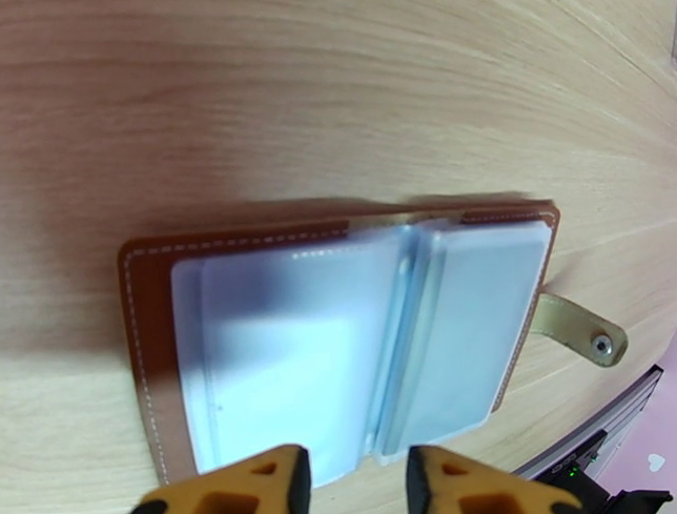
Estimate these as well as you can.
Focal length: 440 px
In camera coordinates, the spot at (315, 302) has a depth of 4.3 inches.
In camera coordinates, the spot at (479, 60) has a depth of 4.6 inches.
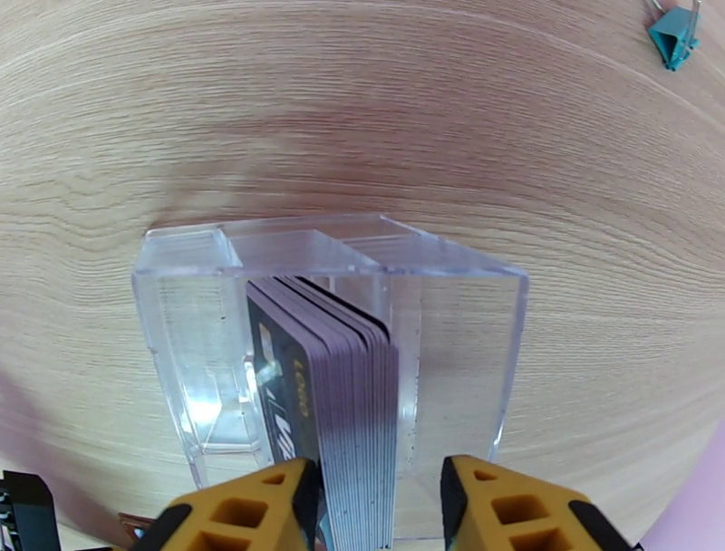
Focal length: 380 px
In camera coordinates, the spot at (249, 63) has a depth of 4.4 inches.
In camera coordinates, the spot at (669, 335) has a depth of 7.4 inches.
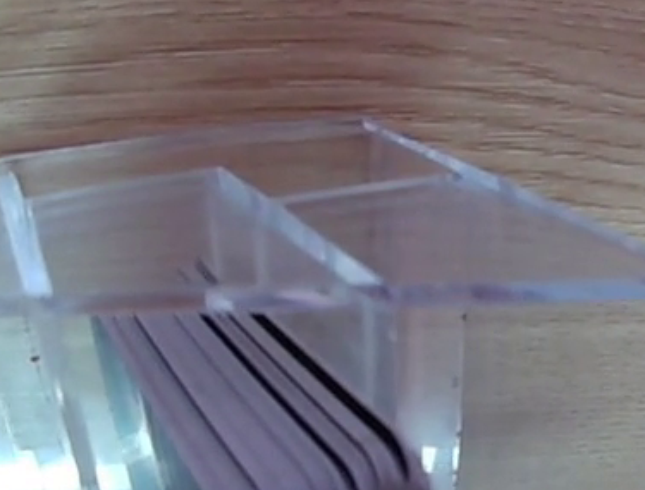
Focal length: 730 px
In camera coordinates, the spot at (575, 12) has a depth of 4.6 inches.
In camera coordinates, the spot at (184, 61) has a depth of 4.4 inches.
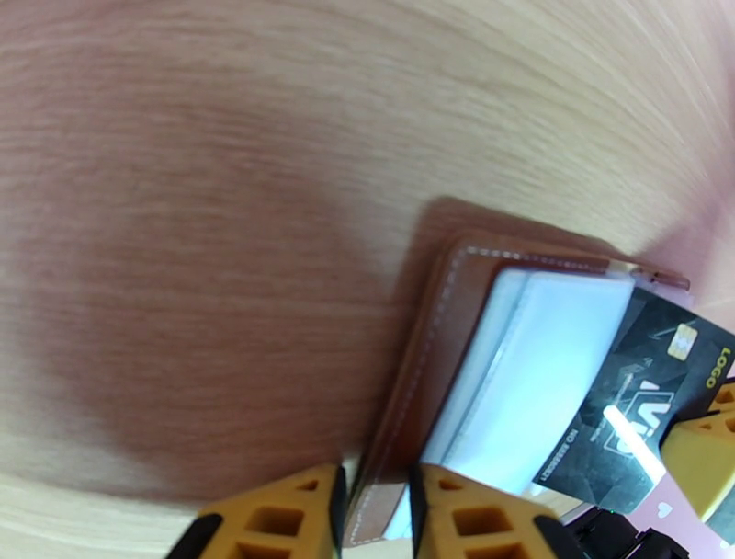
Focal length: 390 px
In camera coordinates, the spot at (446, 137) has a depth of 2.4 inches.
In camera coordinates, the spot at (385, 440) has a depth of 3.3 inches.
